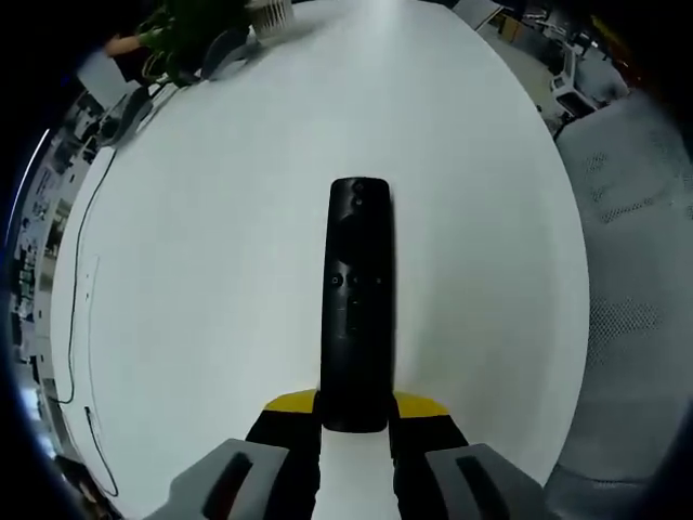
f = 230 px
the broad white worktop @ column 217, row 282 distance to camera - 5.6 inches
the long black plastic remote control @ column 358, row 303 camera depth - 4.5 inches
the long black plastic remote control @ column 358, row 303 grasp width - 1.5 inches
